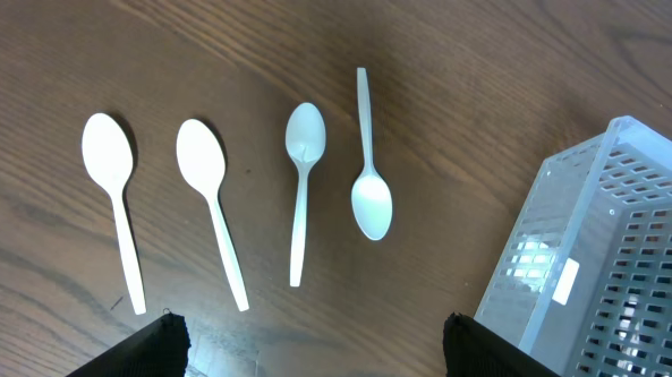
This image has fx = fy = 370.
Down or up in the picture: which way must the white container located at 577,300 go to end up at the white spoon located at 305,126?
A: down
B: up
B
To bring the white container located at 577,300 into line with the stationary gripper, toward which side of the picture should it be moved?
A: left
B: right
A
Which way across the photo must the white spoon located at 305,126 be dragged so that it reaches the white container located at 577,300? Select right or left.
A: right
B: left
A
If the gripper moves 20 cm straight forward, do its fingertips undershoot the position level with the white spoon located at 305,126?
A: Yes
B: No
A
